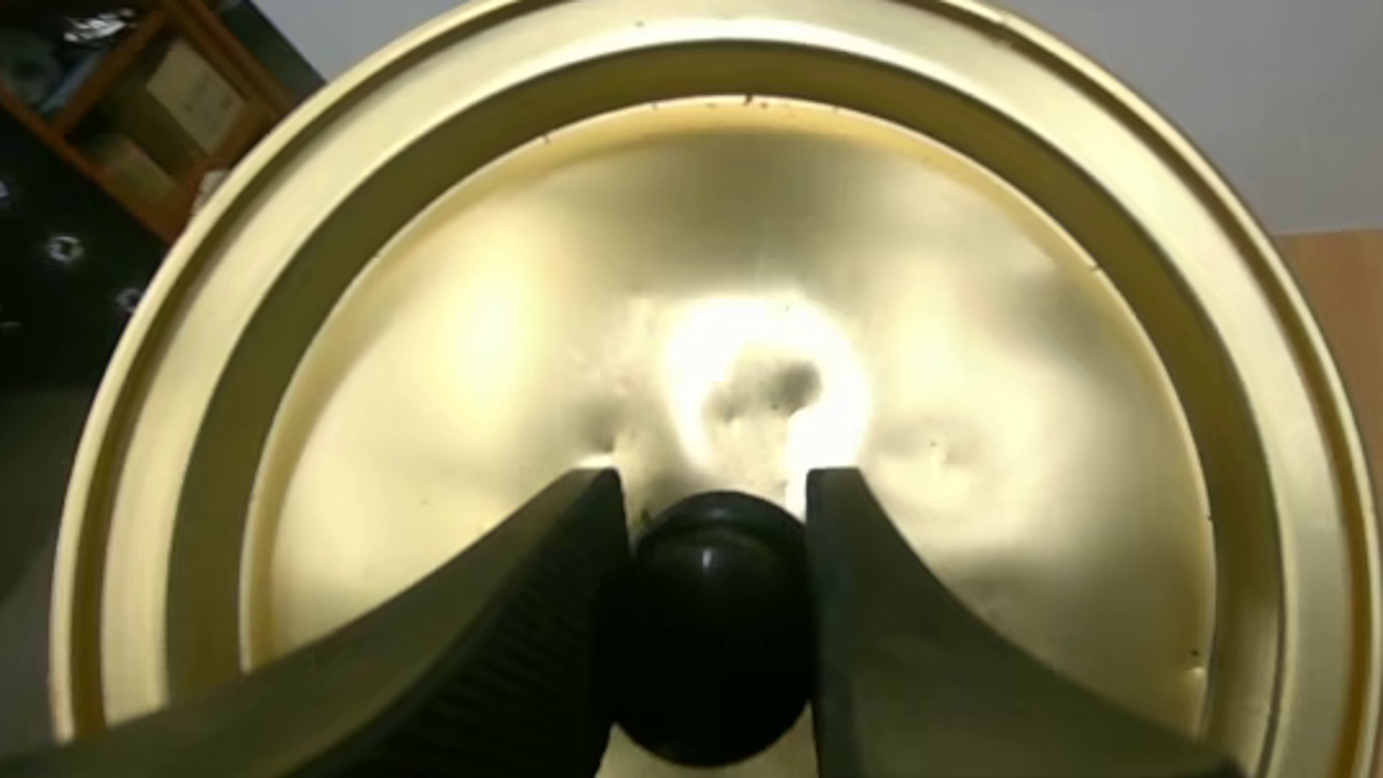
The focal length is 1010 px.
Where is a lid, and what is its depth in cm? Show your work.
Pixel: (712, 220)
Edges: (137, 316), (1357, 443)
Size in pixels = sqrt((1357 - 137)^2 + (443 - 316)^2) = 1227 px
Physical size: about 17.1 cm
Depth = focal length * physical size / size in pixels = 1010 * 17.1 / 1227 = 14.1 cm
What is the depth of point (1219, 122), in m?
0.493
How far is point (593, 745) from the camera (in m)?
0.109
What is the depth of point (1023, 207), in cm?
15.4
